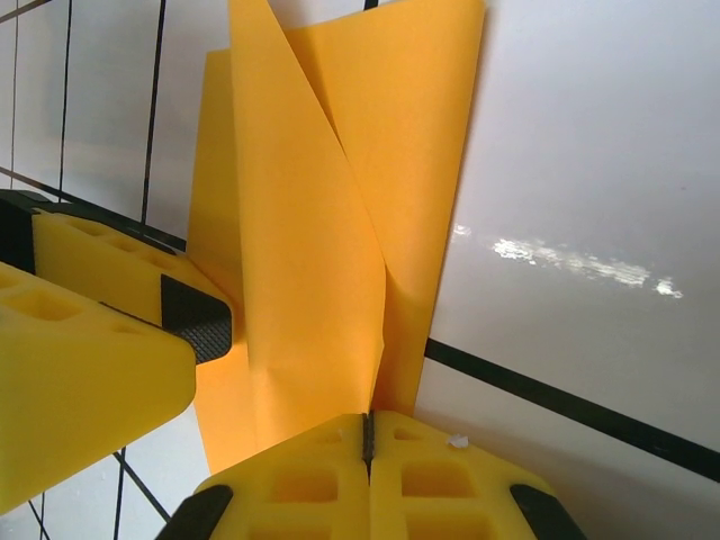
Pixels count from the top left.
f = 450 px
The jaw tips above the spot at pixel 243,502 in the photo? Yes.
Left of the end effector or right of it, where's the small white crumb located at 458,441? Hmm, right.
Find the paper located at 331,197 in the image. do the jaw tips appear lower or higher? The jaw tips are lower in the image.
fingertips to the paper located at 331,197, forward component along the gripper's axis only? 27 millimetres along the approach axis.
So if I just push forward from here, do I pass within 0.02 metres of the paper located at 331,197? No.
